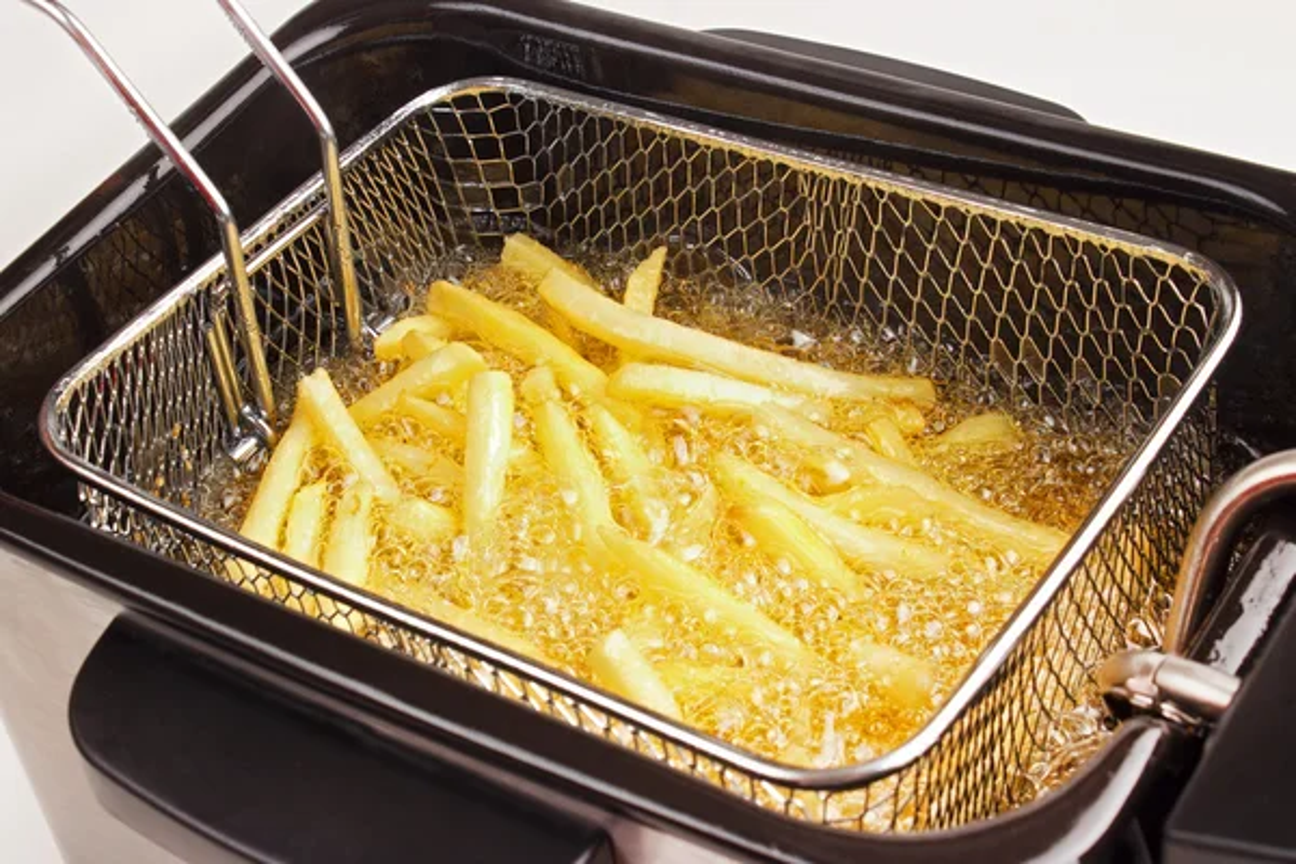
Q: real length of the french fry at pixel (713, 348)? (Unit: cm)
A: 8.5cm
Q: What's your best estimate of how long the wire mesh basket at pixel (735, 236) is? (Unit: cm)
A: 24.4cm
